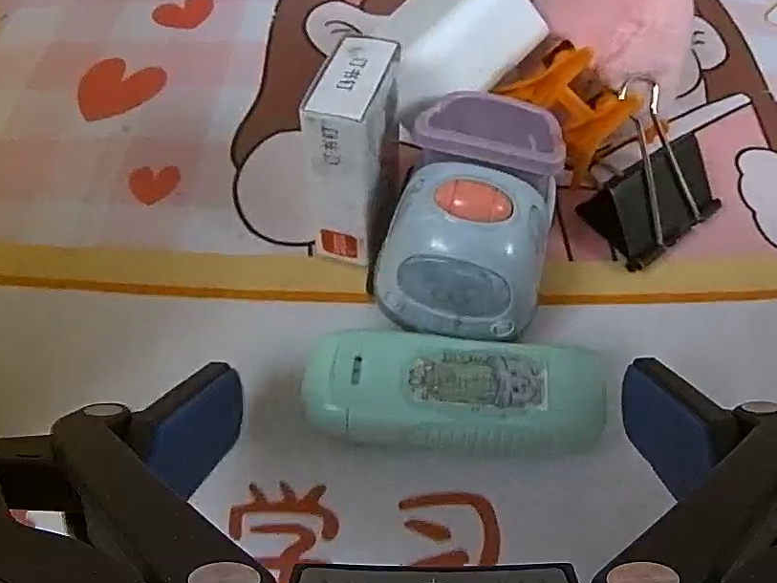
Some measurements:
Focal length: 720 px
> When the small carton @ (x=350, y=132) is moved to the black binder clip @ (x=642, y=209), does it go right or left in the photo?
Right.
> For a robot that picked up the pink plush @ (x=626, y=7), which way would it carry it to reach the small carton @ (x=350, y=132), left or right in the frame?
Left.
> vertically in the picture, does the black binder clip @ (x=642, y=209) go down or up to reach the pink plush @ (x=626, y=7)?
Up.
